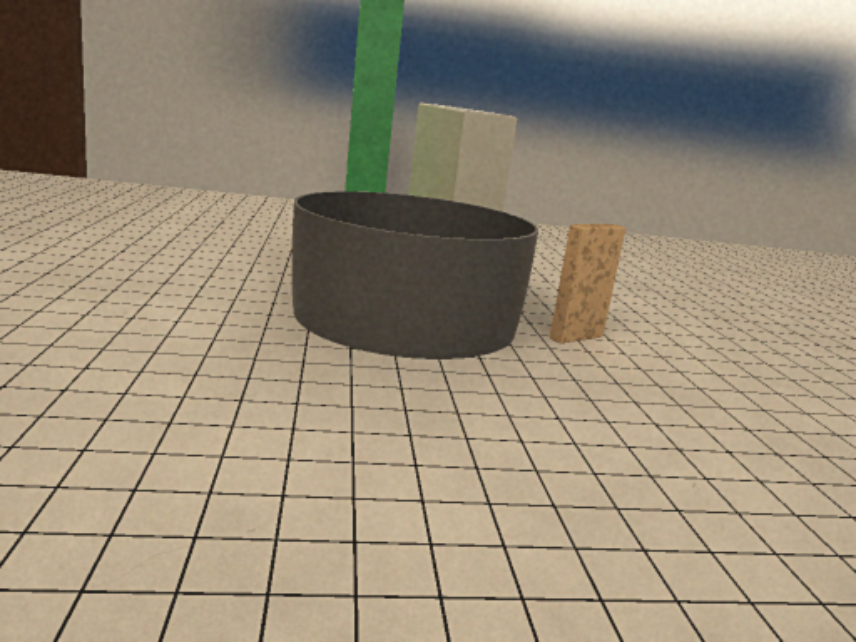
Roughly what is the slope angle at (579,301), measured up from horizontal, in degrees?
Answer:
90°
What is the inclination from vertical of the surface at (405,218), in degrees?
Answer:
1°
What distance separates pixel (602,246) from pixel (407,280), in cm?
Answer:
11 cm
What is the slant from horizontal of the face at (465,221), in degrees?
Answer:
90°
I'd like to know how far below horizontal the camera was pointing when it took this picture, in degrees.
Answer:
18°
